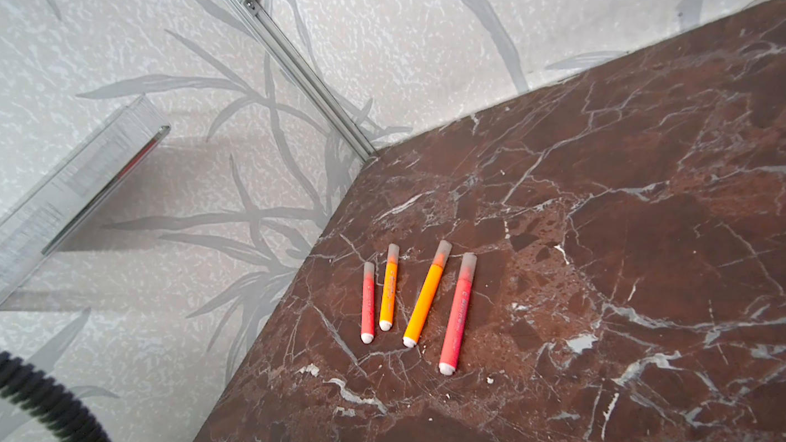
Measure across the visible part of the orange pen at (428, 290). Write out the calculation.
Actual span ≈ 13.5 cm
Opposite edges: (407, 347), (447, 241)
Span in the image = √((447 - 407)² + (347 - 241)²) = 113 px
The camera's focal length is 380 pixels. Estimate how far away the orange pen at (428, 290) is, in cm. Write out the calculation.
Depth = focal length × actual span / span in the image = 380 × 13.5 / 113 = 45.4 cm
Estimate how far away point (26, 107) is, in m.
0.56
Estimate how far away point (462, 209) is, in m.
0.50
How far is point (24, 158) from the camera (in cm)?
56.0
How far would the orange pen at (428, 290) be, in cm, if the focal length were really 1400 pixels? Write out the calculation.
Depth = focal length × actual span / span in the image = 1400 × 13.5 / 113 = 167.3 cm
